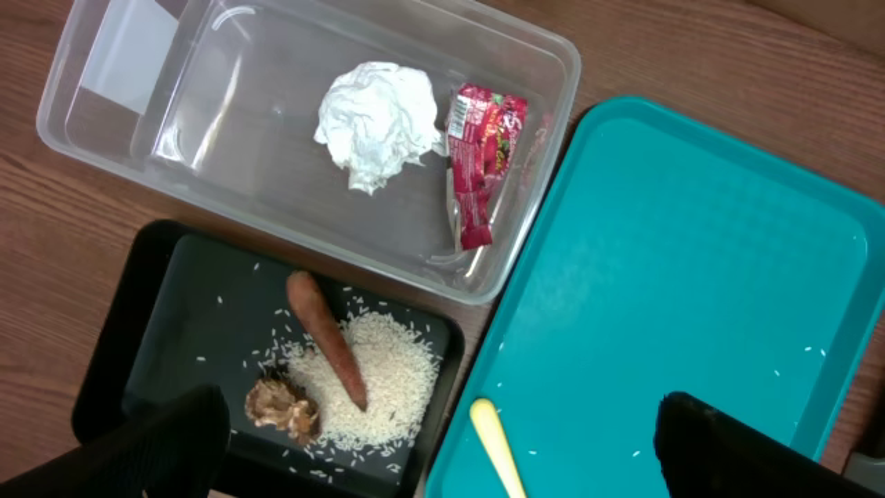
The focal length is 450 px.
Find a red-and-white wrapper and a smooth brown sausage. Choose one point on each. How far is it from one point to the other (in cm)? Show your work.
Red-and-white wrapper: pixel (487, 115), depth ≈ 36.5 cm
Smooth brown sausage: pixel (309, 305), depth ≈ 35.9 cm
Difference across the image ≈ 21.0 cm
Depth difference = 36.5 − 35.9 = 0.6 cm
Distance = √(difference across the image² + depth difference²) = √(21.0² + 0.6²) = 21.0 cm
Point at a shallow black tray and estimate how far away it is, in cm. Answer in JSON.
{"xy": [170, 325], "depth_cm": 38.1}
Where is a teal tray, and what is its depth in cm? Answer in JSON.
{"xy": [696, 285], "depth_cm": 39.7}
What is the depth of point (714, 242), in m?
0.398
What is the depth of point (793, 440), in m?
0.396
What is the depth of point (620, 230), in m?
0.395
